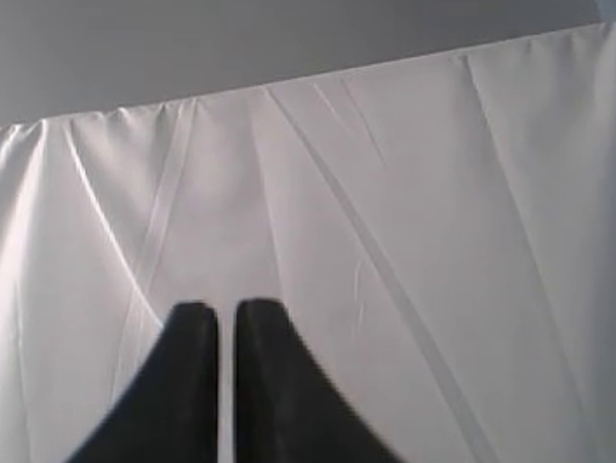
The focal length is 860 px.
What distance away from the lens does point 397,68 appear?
3.282 feet

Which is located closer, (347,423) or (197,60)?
(347,423)

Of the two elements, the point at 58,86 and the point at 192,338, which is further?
the point at 58,86

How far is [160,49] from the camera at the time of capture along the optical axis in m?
1.125

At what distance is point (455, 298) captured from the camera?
0.916 meters

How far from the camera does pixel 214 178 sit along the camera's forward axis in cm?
97.7

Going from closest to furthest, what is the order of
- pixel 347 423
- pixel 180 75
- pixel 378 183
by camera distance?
pixel 347 423 < pixel 378 183 < pixel 180 75

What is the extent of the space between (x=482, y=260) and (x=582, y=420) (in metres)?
0.173

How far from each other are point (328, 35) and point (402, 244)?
0.325m

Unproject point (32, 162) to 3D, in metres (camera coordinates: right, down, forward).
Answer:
(-0.325, -0.080, 0.988)

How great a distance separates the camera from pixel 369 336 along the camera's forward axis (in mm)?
910

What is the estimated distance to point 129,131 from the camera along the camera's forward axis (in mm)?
998

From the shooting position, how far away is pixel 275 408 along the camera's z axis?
90mm

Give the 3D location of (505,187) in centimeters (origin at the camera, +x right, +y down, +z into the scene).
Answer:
(21.0, -4.9, 94.5)

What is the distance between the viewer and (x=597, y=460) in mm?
868

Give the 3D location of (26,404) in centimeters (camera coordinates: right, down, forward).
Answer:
(-29.9, 18.4, 92.0)

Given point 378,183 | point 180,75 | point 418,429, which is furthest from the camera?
point 180,75

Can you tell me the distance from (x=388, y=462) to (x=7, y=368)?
0.924 metres

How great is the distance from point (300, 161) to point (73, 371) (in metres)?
0.337

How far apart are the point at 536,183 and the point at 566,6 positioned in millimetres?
287

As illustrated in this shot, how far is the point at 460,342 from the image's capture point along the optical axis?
90.3cm

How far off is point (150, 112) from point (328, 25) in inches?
10.68
